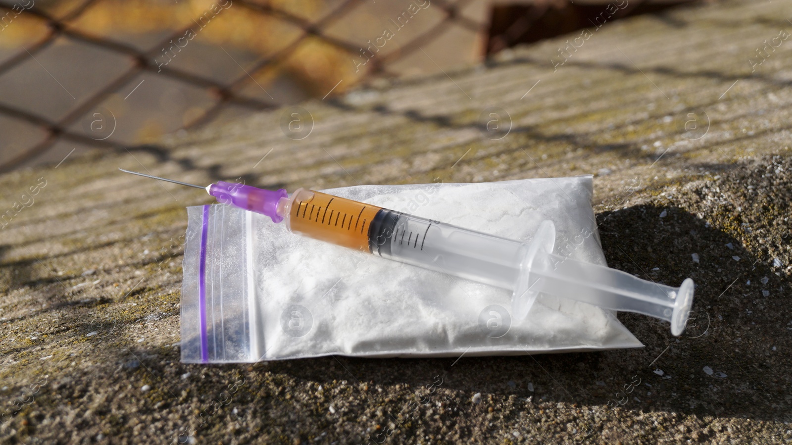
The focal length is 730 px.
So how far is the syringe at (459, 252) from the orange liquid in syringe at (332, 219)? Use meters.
0.036 metres
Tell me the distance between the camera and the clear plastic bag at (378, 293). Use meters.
0.183 metres
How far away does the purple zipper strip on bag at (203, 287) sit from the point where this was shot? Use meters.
0.185 metres
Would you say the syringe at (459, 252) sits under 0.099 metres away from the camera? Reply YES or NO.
NO
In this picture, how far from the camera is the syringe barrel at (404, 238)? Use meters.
0.190 metres
